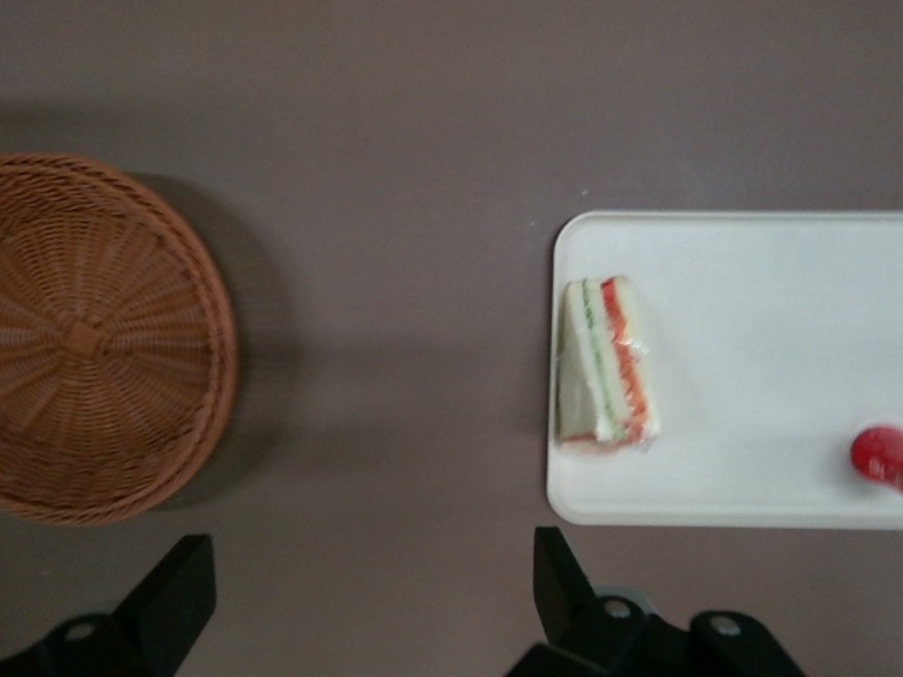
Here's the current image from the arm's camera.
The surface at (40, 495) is four centimetres above the tabletop.
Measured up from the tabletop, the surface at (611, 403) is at five centimetres.
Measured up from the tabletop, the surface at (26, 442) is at two centimetres.
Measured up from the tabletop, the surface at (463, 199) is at zero centimetres.
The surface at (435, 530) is zero centimetres above the tabletop.
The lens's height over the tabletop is forty-six centimetres.
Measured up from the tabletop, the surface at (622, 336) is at two centimetres.
